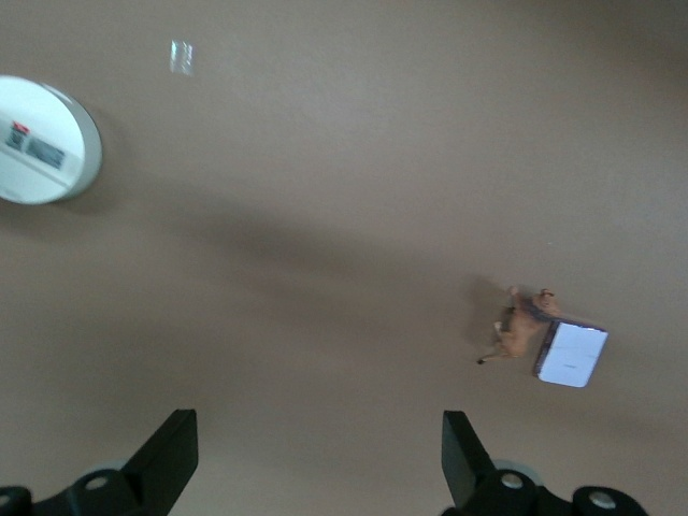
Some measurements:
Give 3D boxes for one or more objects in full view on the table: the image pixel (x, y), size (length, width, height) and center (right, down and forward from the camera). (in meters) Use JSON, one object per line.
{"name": "brown dog figurine", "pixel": [528, 316], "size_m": [0.119, 0.034, 0.068], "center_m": [0.209, 0.087, 0.503]}

